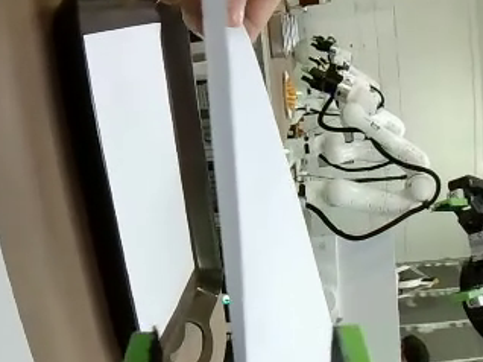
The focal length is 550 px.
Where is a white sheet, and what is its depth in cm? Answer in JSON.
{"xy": [125, 61], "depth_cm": 48.8}
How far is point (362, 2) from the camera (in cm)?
484.5
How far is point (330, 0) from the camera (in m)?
4.927
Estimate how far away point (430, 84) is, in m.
4.822
